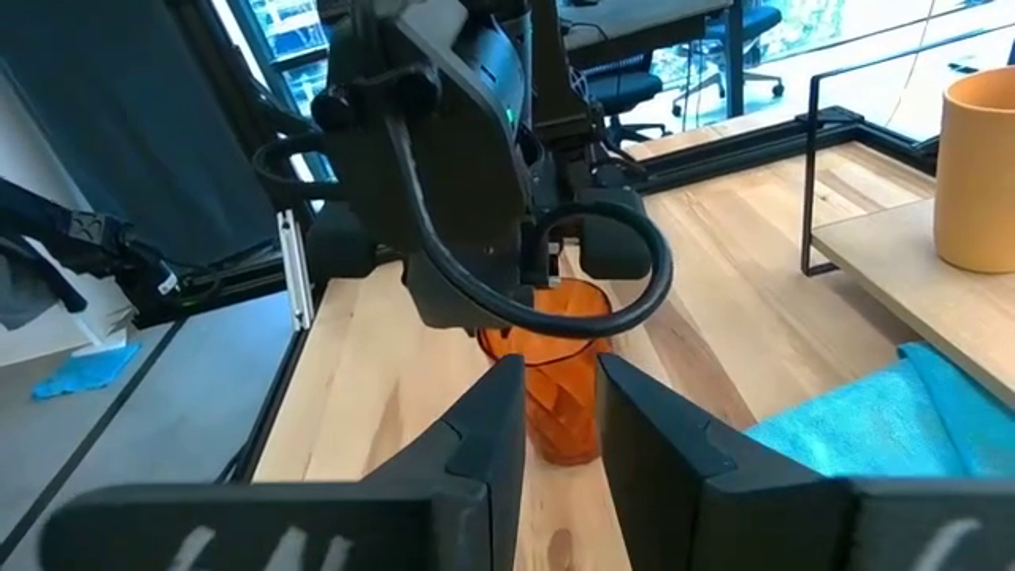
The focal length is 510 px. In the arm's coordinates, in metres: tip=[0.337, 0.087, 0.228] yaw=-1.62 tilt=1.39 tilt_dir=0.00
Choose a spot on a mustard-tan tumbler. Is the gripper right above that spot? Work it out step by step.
Mustard-tan tumbler: at (974, 203)
Spot straight below the gripper: below the picture
Error right in the picture ≈ 0.272 m
Error up in the picture ≈ 0.241 m
Picture right, in the arm's axes = (cos(yaw), sin(yaw)) = (cos(-1.62), sin(-1.62)) = (-0.049, -0.999)
Picture up, in the arm's axes = (-sin(yaw), cos(yaw)) = (0.999, -0.049)
Move = error right · picture right + error up · picture up = 0.272 · (-0.049, -0.999) + 0.241 · (0.999, -0.049) = (0.227, -0.284) m
Goal = tip + move = (0.337, 0.087) + (0.227, -0.284) = (0.564, -0.197) m
Distance to move = √(0.227² + (-0.284)²) = 0.364 m
Lined up (within 0.02 m)? 0.364 ≥ 0.02, so no
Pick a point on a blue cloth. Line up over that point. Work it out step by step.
Blue cloth: at (911, 422)
Spot straight below the gripper: below the picture
Error right in the picture ≈ 0.186 m
Error up in the picture ≈ 0.146 m
Picture right, in the arm's axes = (cos(yaw), sin(yaw)) = (cos(-1.62), sin(-1.62)) = (-0.049, -0.999)
Picture up, in the arm's axes = (-sin(yaw), cos(yaw)) = (0.999, -0.049)
Move = error right · picture right + error up · picture up = 0.186 · (-0.049, -0.999) + 0.146 · (0.999, -0.049) = (0.137, -0.193) m
Goal = tip + move = (0.337, 0.087) + (0.137, -0.193) = (0.474, -0.106) m
Distance to move = √(0.137² + (-0.193)²) = 0.237 m
Lined up before the move (within 0.02 m)? 0.237 ≥ 0.02, so no
